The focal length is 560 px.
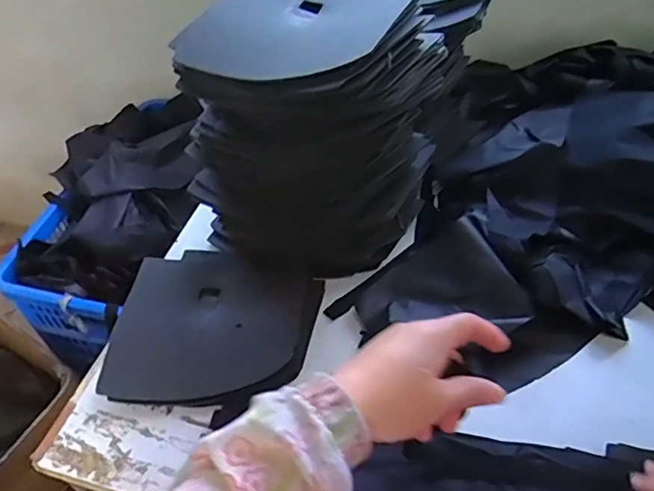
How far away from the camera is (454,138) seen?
2.934 ft

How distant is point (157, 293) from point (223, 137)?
0.21 metres

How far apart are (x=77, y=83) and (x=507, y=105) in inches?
38.96

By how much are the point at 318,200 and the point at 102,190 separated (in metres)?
0.56

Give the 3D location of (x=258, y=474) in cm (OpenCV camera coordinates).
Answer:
(-3.6, 12.2, 29.9)

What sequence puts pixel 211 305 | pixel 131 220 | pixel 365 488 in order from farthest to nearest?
pixel 131 220 → pixel 211 305 → pixel 365 488

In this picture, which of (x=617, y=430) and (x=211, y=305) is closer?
(x=617, y=430)

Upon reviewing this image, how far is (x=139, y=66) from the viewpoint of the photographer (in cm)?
127.5

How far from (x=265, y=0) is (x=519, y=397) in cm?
53.1

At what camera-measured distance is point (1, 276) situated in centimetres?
94.9

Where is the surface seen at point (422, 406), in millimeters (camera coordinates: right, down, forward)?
(60, 101, 351)

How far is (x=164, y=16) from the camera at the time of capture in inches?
46.35

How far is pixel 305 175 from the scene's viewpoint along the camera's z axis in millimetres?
645

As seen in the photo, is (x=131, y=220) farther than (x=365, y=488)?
Yes

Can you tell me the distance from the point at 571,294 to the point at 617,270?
0.08 metres

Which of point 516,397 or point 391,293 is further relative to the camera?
point 391,293

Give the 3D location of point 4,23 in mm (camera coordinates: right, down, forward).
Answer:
(-734, -506, 1288)

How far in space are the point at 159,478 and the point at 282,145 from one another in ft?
1.22

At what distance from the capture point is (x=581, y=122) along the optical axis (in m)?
0.76

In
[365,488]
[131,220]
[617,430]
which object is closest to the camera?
[365,488]

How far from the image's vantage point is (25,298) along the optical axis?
942 mm

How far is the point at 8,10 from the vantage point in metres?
1.26

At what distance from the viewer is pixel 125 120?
1.22m
